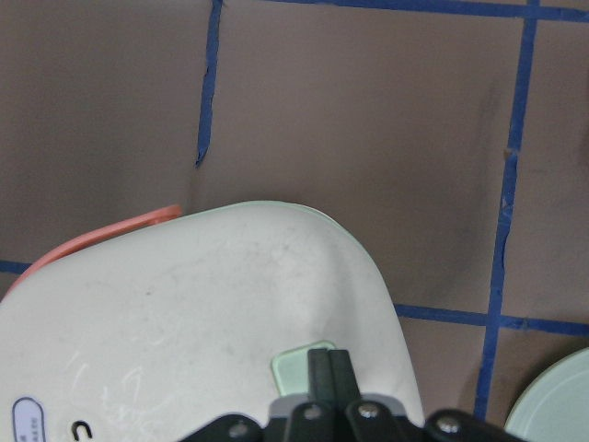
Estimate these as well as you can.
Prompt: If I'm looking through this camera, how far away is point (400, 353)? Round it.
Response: 17 centimeters

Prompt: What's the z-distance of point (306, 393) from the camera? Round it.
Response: 16 centimeters

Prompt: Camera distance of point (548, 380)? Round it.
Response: 32 centimeters

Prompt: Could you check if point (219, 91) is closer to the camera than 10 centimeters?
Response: no

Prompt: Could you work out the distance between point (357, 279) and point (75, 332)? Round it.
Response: 11 centimeters

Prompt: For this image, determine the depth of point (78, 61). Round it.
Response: 35 centimeters

